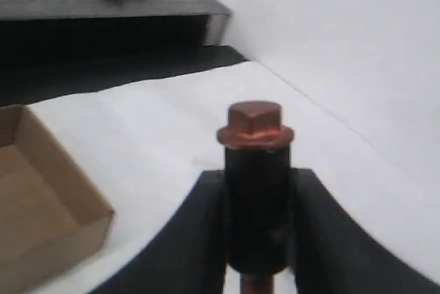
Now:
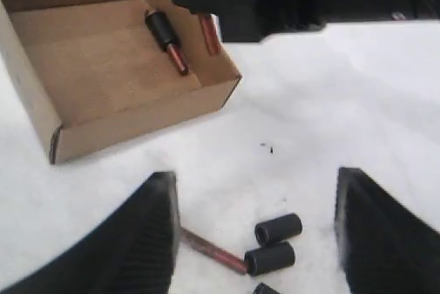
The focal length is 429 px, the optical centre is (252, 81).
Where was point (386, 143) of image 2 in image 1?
hidden
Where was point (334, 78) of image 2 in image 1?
hidden
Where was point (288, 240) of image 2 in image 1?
out of view
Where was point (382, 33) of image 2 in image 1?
hidden
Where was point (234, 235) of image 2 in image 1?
out of view
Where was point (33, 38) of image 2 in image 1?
out of view
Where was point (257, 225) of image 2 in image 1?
out of view
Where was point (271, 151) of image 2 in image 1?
hidden
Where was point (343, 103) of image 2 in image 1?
hidden
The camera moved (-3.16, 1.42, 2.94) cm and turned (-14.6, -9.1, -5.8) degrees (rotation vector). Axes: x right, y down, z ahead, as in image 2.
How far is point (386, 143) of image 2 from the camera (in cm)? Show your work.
Same point in image 1: hidden, so can't triangulate
Estimated depth ≈ 44.1 cm
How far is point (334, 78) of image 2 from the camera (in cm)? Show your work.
Same point in image 1: hidden, so can't triangulate
Estimated depth ≈ 46.9 cm
